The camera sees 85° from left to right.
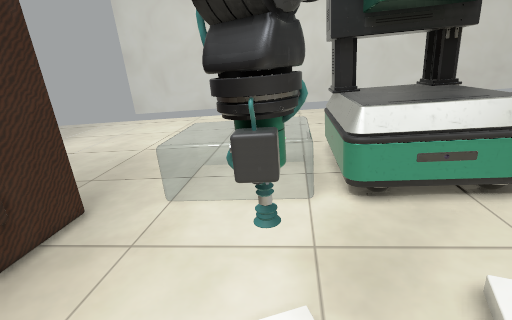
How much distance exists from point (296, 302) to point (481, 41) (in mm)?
2948

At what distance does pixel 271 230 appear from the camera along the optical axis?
0.665 m

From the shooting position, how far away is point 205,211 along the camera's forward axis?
2.568 feet

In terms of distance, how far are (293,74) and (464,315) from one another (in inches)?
18.03

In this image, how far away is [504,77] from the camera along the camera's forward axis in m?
2.450

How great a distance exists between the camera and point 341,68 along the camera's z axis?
3.416 feet

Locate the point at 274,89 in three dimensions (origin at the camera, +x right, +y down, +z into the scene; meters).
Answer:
(0.012, -0.046, 0.183)

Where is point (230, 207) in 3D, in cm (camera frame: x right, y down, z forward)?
(-7.2, 13.5, 79.3)

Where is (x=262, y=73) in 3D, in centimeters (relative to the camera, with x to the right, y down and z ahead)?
(0.4, -5.7, 18.5)

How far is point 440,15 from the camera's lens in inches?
35.99

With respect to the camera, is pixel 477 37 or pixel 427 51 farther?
pixel 477 37

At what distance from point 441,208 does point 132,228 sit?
0.784 metres

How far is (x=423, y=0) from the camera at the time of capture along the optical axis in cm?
80.3

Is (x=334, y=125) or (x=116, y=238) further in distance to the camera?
(x=334, y=125)

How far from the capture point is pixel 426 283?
1.553ft

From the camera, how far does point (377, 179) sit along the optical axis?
740mm

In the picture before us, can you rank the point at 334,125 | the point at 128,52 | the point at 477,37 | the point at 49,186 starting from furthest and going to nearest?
the point at 128,52
the point at 477,37
the point at 334,125
the point at 49,186

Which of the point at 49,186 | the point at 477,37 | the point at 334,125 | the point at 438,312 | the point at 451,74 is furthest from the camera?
the point at 477,37

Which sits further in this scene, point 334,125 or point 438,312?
point 334,125

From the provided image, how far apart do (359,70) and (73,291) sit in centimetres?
265.1

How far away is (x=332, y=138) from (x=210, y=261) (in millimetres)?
617

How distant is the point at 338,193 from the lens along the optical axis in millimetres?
818

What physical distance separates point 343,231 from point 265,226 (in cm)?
45.2
